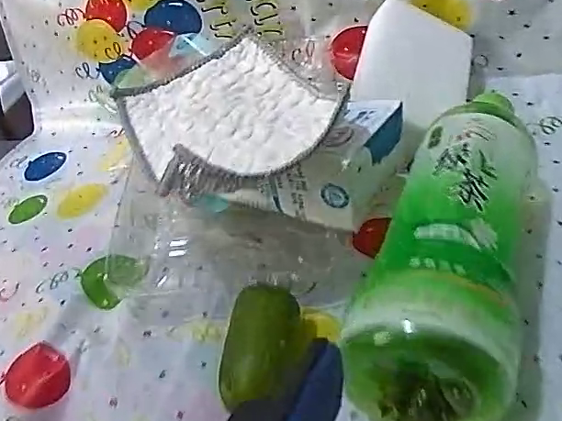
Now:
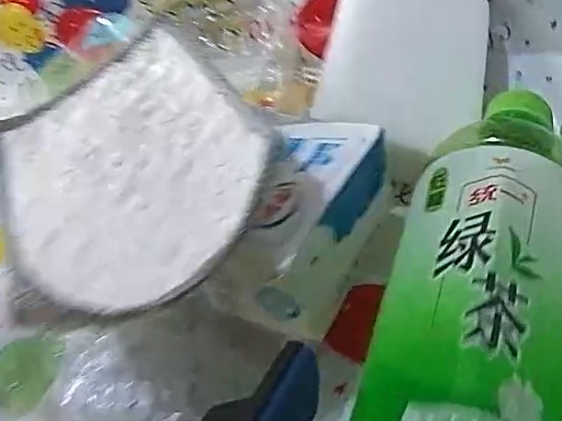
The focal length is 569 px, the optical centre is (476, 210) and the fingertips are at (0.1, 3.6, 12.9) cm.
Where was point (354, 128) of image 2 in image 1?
[382, 103]
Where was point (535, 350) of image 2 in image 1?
[494, 211]
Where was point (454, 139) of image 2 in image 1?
[445, 114]
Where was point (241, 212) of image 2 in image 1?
[316, 138]
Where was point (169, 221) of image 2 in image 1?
[268, 142]
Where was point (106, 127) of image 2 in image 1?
[211, 96]
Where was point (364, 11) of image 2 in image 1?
[383, 39]
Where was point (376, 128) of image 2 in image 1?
[397, 102]
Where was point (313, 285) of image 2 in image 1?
[357, 186]
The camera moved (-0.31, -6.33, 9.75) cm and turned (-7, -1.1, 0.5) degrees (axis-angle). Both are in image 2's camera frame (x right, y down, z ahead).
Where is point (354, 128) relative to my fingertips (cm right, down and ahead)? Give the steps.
In image 1: (382, 103)
Lens distortion: small
Without the rotation = (382, 103) rotated by (7, 1.1, -0.5) degrees = (389, 30)
Parallax in y = 30 - 128 = -98 px
Pixels from centre = 30 - 210 = -180 px
Depth = (focal length * move down - pixels from centre * move ahead) / parallax = (569 * (-6.33) - (-180) * 9.75) / (-98) = (-3601.77 - (-1755)) / (-98) = -1846.77 / (-98) = 18.8 cm
Right of the camera = (x - centre x) * depth / focal length = (354 - 476) * 18.8 / 569 = -4.0 cm
Down from the camera = (y - centre y) * depth / focal length = (128 - 210) * 18.8 / 569 = -2.7 cm
From the fingertips = (right, down, depth) - fingertips = (-4.0, -2.7, 18.8) - (0.1, 3.6, 12.9) = (-4.1, -6.3, 5.9) cm
If I closed now, would that point be between the fingertips? no
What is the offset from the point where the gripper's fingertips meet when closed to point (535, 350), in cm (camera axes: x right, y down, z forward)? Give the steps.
In image 1: (494, 211)
Lens distortion: small
Without the rotation = (494, 211) rotated by (7, 1.1, -0.5) degrees = (505, 141)
Parallax in y = 141 - 350 = -209 px
Pixels from centre = 141 - 210 = -69 px
Depth = (focal length * move down - pixels from centre * move ahead) / parallax = (569 * (-6.33) - (-69) * 9.75) / (-209) = (-3601.77 - (-672.75)) / (-209) = -2929.02 / (-209) = 14.0 cm
Right of the camera = (x - centre x) * depth / focal length = (535 - 476) * 14.0 / 569 = 1.5 cm
Down from the camera = (y - centre y) * depth / focal length = (350 - 210) * 14.0 / 569 = 3.4 cm
From the fingertips = (right, down, depth) - fingertips = (1.5, 3.4, 14.0) - (0.1, 3.6, 12.9) = (1.4, -0.2, 1.1) cm
If I closed now, would that point be between the fingertips? maybe
